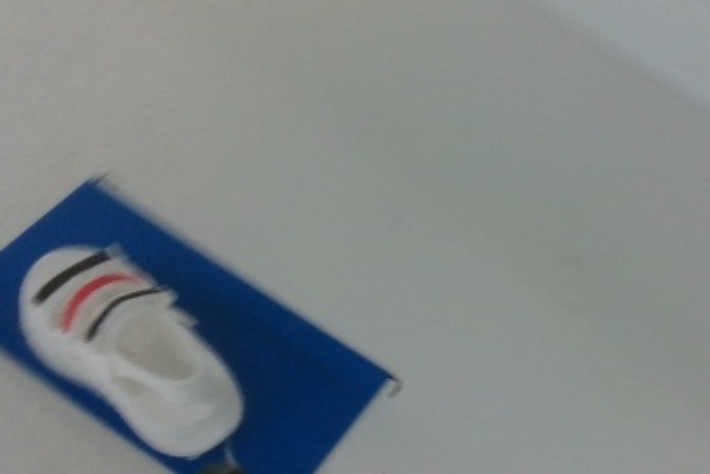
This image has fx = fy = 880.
Is the mat at x=291, y=377 small enough across to fit a 0.16 metres opening?
[A] No [B] Yes
B

Looking at this photo, what's the depth of the mat at x=291, y=377?
[A] 0.448 metres [B] 0.913 metres
A

